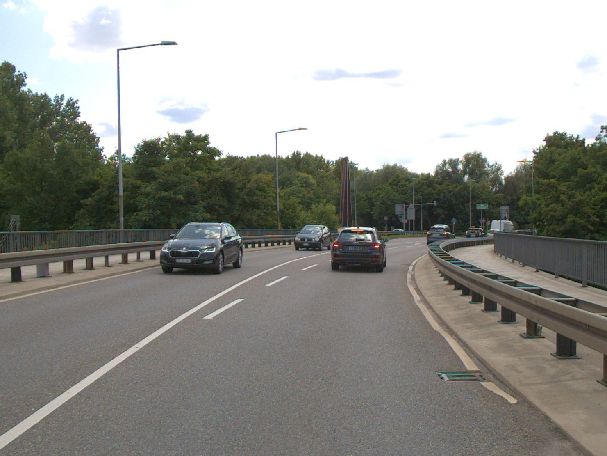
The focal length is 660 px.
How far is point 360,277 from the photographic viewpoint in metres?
20.4

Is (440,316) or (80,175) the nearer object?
(440,316)

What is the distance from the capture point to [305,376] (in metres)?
6.71

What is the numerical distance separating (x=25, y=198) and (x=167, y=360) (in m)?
55.1

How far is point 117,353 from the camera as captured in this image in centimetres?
786

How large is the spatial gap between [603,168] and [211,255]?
60.6m

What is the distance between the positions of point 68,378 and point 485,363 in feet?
14.9

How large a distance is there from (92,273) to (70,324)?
342 inches

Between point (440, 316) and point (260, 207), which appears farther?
point (260, 207)

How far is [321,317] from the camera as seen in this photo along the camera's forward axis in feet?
36.3

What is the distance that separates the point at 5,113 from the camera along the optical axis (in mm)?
77179

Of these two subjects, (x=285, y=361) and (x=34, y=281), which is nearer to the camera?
(x=285, y=361)

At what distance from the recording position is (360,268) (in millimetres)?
21252

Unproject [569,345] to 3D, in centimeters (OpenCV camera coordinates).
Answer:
(292, 123, 721)

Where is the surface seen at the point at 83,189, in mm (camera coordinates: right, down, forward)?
(-20019, -3384, 60688)

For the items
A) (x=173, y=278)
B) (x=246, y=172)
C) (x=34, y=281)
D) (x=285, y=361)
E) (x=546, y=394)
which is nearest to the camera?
(x=546, y=394)

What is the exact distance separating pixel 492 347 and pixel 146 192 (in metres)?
43.9

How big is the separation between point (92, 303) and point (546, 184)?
59.6 meters

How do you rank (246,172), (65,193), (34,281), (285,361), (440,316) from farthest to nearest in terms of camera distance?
(65,193) → (246,172) → (34,281) → (440,316) → (285,361)

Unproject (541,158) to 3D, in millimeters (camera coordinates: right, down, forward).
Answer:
(26943, -7529, 74456)

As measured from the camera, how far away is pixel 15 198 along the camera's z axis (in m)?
57.4

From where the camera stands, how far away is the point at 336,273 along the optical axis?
21031mm

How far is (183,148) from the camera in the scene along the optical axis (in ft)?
181
